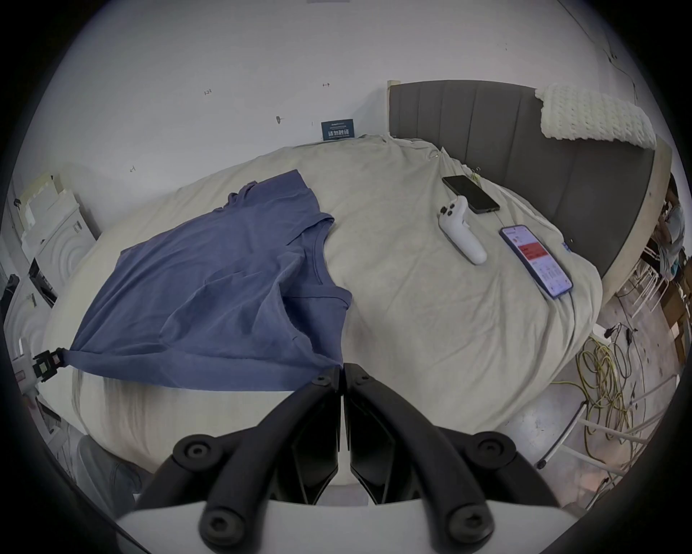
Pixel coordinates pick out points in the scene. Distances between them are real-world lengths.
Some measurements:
Query: Pixel (374, 152) and pixel (457, 423): distance? No need to be exact. Don't use digits.
Result: Seven hundred fifty-one millimetres
Query: So how far away from us is pixel (478, 396) in this picture? No need to be exact. Don't use digits.
Result: One hundred fifty-four millimetres
Query: How far does the camera sit from pixel (443, 152)? No need to be exact. Don't use digits.
Result: Five hundred fifty millimetres
Query: Estimate the camera's range to pixel (523, 336). No need to be exact. Don't use digits.
Result: One hundred eighty-two millimetres
